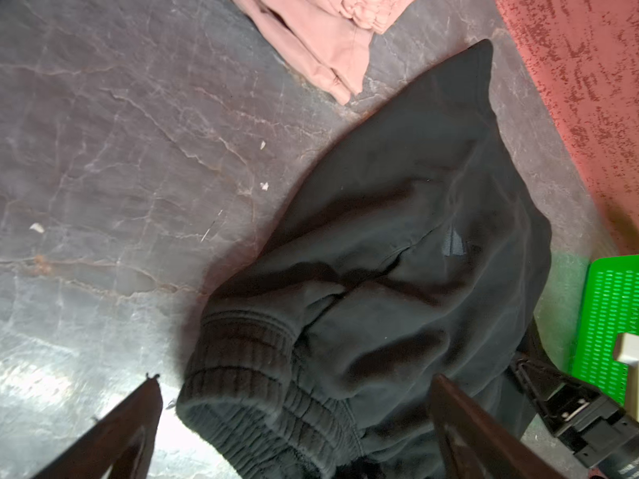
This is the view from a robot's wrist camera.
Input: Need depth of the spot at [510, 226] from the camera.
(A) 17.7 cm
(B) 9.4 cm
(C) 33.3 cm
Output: C
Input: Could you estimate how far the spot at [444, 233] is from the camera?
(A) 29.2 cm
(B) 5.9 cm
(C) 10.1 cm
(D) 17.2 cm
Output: A
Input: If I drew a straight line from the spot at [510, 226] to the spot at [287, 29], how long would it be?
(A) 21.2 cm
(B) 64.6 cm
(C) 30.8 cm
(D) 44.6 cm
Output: C
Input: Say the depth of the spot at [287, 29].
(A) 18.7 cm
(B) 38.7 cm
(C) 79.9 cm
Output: A
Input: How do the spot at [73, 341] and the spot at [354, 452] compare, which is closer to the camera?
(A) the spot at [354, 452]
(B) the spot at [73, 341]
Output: B
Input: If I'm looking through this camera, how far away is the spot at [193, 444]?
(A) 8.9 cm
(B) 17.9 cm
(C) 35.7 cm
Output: B
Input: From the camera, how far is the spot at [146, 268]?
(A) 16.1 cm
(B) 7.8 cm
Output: A
